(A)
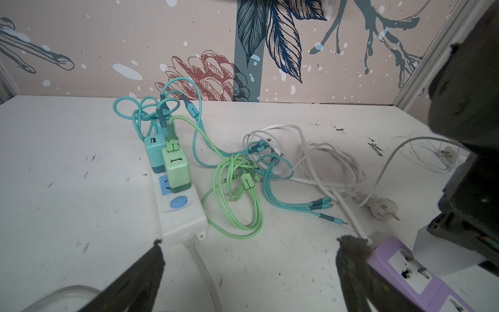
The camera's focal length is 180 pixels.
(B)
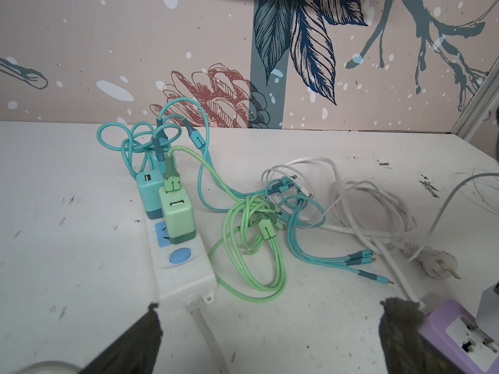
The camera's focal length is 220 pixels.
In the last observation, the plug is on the right.
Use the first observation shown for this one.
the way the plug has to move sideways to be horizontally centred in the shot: left.
